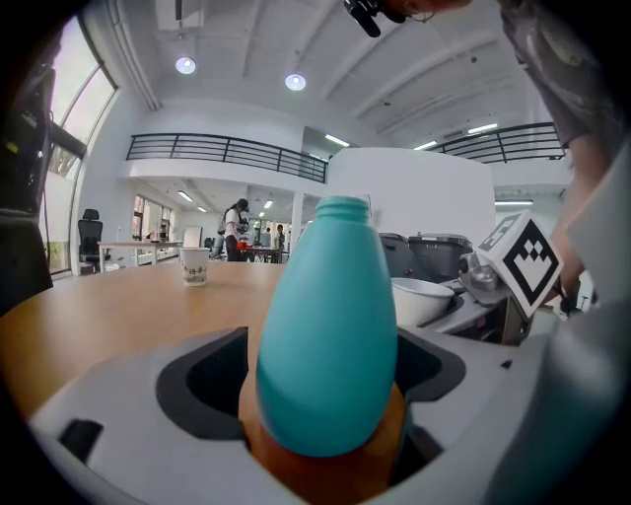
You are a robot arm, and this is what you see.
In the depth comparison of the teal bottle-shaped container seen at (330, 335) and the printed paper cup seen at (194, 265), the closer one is the teal bottle-shaped container.
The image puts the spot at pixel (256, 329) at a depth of 18.0 cm.
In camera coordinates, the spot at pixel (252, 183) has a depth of 342.1 cm.
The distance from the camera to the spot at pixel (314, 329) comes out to 6.2 cm.
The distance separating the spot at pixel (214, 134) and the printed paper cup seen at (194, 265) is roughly 479.2 cm.
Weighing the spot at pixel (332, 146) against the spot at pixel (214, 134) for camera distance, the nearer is the spot at pixel (214, 134).
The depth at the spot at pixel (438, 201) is 163.7 cm.
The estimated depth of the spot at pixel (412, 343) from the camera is 6.2 cm.
